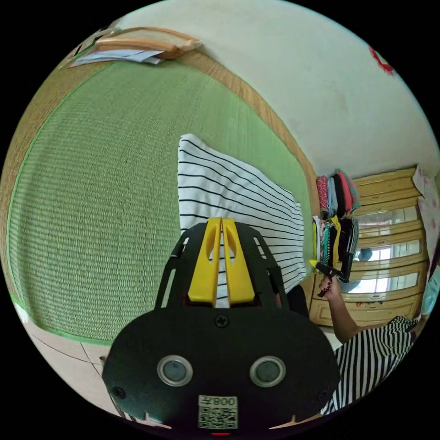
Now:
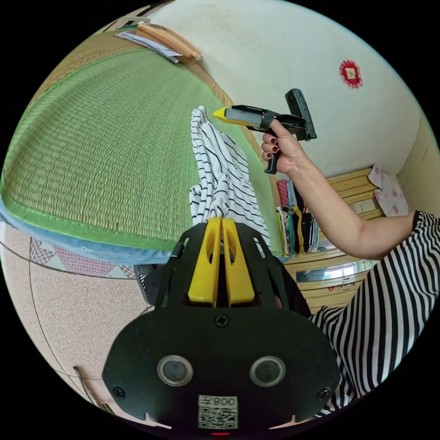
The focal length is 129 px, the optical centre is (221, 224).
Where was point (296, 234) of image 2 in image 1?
[331, 252]
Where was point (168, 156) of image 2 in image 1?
[137, 259]
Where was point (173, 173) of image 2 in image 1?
[147, 279]
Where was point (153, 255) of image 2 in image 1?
hidden
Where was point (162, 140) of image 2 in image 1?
[125, 238]
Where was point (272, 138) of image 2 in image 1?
moved
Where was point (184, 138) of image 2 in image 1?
[160, 207]
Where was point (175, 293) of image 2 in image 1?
on the gripper
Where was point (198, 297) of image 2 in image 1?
on the gripper
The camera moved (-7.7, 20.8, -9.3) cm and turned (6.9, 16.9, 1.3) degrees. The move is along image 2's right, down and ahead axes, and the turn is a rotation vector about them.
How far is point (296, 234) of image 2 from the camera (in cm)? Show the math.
Match in image 1: (331, 252)
Lens distortion: too large to triangulate
Estimated depth ≈ 105.7 cm
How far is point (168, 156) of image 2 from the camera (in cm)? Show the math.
Match in image 1: (137, 259)
Lens distortion: too large to triangulate
Estimated depth ≈ 21.6 cm
